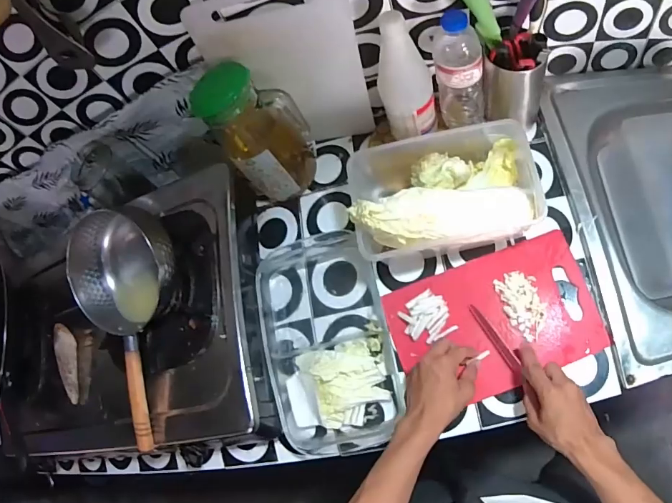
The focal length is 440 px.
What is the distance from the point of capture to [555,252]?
1.830 feet

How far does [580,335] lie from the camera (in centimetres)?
51.5

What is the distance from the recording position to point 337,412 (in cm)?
56.7

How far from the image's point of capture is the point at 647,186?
0.517 meters

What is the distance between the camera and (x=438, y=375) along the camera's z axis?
485 millimetres

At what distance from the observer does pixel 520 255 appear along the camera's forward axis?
0.568m

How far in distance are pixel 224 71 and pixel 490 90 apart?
0.359m

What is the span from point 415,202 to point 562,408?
0.954ft

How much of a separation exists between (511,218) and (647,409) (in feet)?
3.454

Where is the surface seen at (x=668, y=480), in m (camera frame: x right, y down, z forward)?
(1.046, 0.764, 0.993)

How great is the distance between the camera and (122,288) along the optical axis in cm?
60.7

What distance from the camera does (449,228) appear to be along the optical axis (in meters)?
0.520

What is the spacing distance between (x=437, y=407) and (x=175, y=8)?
0.570m

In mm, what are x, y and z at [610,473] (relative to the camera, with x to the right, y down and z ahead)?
(273, 234, 350)

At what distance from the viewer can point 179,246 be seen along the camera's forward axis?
0.632 m

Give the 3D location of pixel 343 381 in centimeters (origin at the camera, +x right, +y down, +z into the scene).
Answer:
(0.5, 17.1, 57.1)
